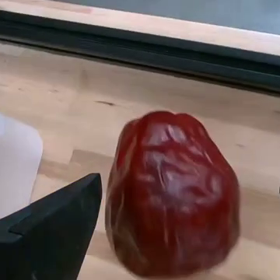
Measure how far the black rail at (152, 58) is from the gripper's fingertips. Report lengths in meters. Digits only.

0.110

